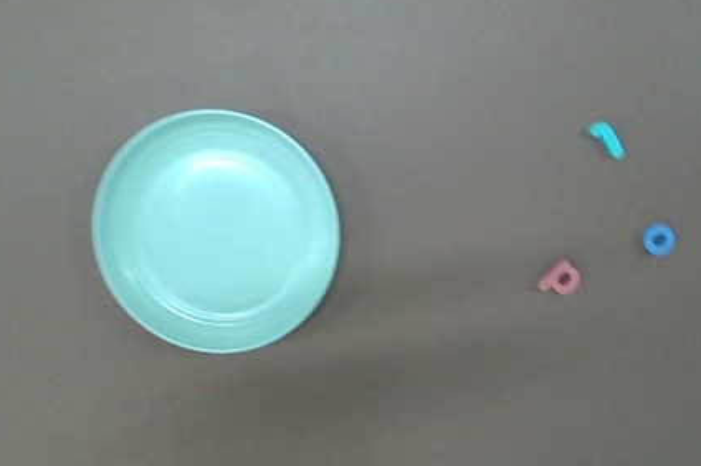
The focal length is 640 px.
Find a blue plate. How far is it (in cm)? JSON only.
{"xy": [217, 222], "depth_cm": 53.6}
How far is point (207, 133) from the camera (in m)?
0.517
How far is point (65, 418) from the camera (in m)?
0.574
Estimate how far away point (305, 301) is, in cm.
52.9
